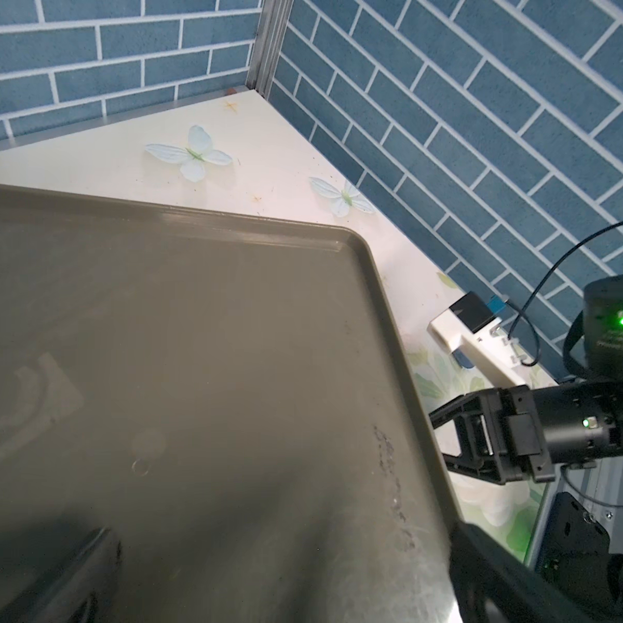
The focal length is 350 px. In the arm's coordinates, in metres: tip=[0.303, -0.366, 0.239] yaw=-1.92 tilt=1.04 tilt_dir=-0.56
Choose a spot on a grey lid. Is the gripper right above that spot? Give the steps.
Grey lid: at (120, 350)
Spot straight below the gripper: (261, 535)
Offset right in the image ≈ -0.055 m
Offset up in the image ≈ 0.054 m
Image right, in the arm's axes = (cos(yaw), sin(yaw)) = (cos(-1.92), sin(-1.92)) = (-0.342, -0.940)
Image up, in the arm's axes = (-sin(yaw), cos(yaw)) = (0.940, -0.342)
Move = offset right * image right + offset up * image up = -0.055 * (-0.342, -0.940) + 0.054 * (0.940, -0.342) = (0.070, 0.033) m
Goal = tip + move = (0.303, -0.366) + (0.070, 0.033) = (0.373, -0.333) m
Distance to move = sqrt(0.070^2 + 0.033^2) = 0.077 m
Lined up (within 0.02 m)? 0.077 >= 0.02, so no
